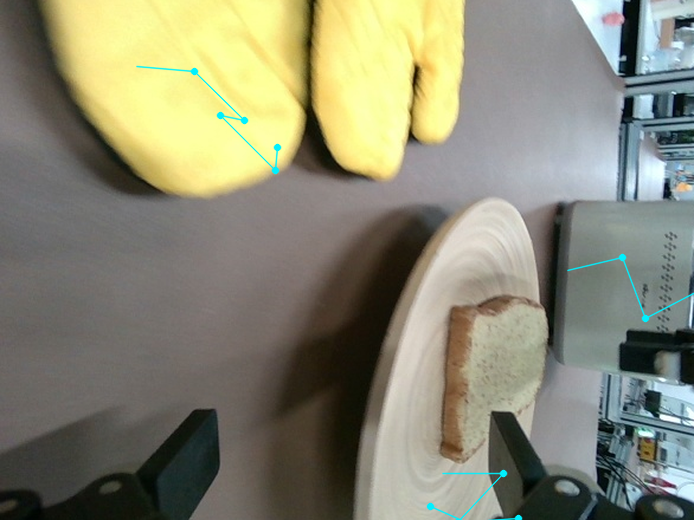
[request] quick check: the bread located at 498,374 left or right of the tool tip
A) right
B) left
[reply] A
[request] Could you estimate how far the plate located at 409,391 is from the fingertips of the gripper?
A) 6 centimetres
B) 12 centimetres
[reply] A
